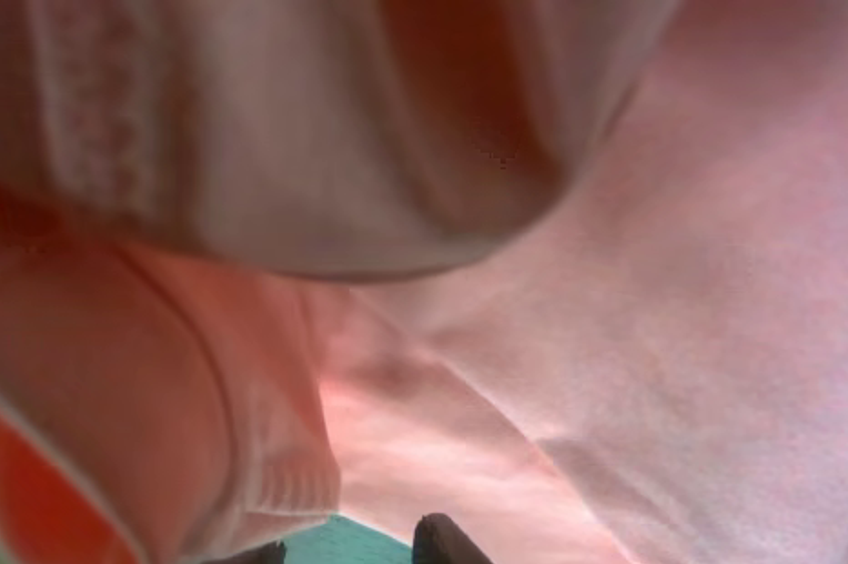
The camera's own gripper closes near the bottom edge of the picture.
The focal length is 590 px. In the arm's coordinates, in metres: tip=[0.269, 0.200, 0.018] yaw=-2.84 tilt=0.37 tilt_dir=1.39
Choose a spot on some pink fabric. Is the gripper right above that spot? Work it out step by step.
Pink fabric: at (455, 382)
Where the gripper would land: (365, 433)
Error right in the picture ≈ 0.015 m
Error up in the picture ≈ 0.016 m
Picture right, in the arm's axes = (cos(yaw), sin(yaw)) = (cos(-2.84), sin(-2.84)) = (-0.955, -0.297)
Picture up, in the arm's axes = (-sin(yaw), cos(yaw)) = (0.297, -0.955)
Move = error right × picture right + error up × picture up = 0.015 × (-0.955, -0.297) + 0.016 × (0.297, -0.955) = (-0.010, -0.020) m
Target = tip + move = (0.269, 0.200) + (-0.010, -0.020) = (0.259, 0.180) m
Length of the move = √((-0.010)² + (-0.020)²) = 0.022 m
Lined up (within 0.02 m)? 0.022 ≥ 0.02, so no
